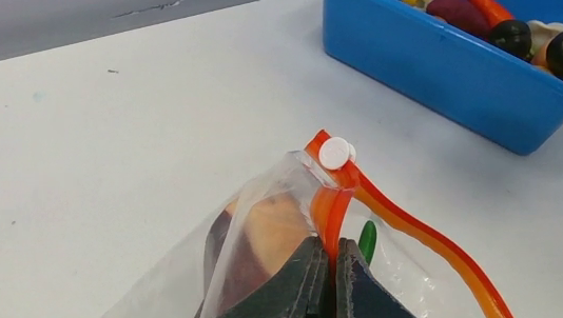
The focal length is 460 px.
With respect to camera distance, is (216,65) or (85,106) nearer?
(85,106)

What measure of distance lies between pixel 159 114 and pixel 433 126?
33.7 cm

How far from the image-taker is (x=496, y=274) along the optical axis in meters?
0.430

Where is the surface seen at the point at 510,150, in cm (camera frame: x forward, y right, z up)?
(56.3, 29.9, 1.3)

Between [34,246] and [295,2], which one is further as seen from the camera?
[295,2]

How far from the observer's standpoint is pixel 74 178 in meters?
0.464

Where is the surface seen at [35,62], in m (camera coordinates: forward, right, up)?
(0.577, -0.278, 0.109)

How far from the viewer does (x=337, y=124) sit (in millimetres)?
565

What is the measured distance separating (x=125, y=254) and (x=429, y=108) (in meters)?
0.421

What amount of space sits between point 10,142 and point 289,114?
28.7cm

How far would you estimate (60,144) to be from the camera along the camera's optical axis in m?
0.492

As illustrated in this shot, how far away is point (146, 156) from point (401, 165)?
279mm

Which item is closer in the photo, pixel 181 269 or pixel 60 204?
pixel 181 269

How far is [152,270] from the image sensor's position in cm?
40.1

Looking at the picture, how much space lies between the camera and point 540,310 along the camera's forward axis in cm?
40.5

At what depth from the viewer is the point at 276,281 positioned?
0.101 metres

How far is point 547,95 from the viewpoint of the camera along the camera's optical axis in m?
0.478
